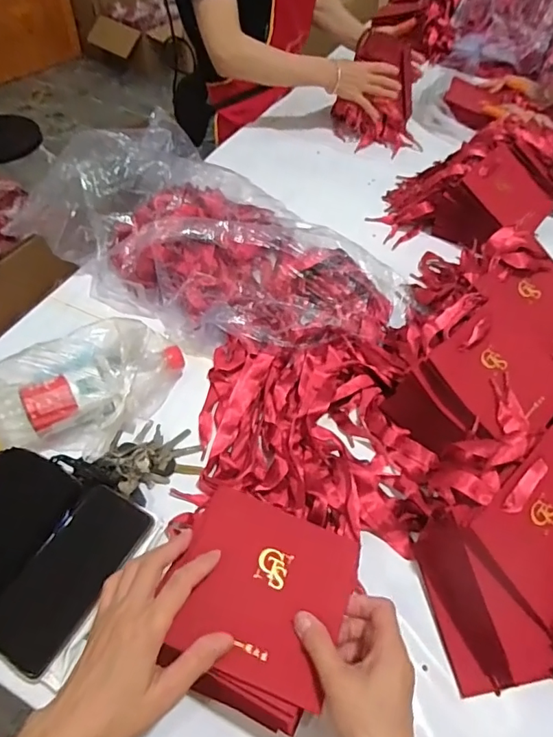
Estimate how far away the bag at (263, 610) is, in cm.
42.0
